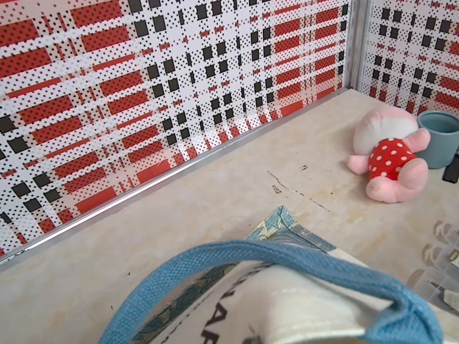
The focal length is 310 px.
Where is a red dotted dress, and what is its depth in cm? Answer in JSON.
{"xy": [390, 155], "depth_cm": 49.4}
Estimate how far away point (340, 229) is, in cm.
47.6
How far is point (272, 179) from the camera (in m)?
0.57
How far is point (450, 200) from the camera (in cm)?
50.5
